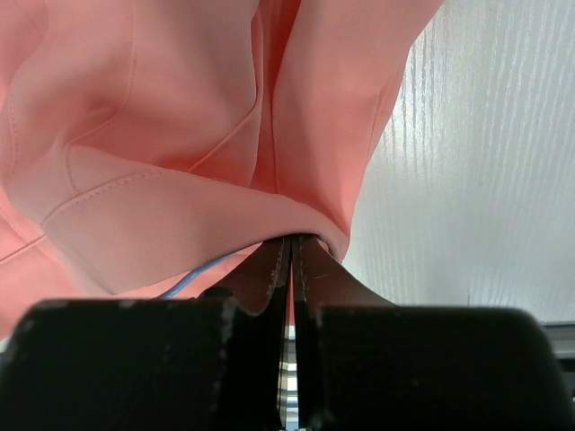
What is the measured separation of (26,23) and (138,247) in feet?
0.345

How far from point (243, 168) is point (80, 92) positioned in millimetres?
78

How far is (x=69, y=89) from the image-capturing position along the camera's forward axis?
0.458 feet

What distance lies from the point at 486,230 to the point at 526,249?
40 mm

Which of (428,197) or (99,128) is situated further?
(428,197)

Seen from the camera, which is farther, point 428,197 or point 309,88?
point 428,197

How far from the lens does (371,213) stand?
0.689 feet

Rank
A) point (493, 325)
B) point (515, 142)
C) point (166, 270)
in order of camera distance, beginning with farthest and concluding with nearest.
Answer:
point (515, 142), point (166, 270), point (493, 325)

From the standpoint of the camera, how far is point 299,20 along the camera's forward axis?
0.421 feet

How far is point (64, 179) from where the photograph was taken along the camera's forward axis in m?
0.126

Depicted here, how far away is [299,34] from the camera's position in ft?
0.426

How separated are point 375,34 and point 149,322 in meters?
0.137

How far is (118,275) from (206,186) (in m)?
0.050

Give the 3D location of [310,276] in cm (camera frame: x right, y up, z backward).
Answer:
(0.6, -1.9, -8.0)

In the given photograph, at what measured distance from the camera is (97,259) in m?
0.126

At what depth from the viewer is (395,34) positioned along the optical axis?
5.33 inches

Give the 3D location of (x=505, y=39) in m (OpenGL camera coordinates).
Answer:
(0.104, 0.074, -0.152)

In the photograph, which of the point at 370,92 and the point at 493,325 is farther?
the point at 370,92

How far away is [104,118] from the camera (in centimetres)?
14.4

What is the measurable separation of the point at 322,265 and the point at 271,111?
85mm

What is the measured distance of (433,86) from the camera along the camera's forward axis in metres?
0.165

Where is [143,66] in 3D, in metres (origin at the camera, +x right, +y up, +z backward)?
(-0.060, 0.053, -0.134)

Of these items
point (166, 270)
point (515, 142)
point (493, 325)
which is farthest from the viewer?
point (515, 142)
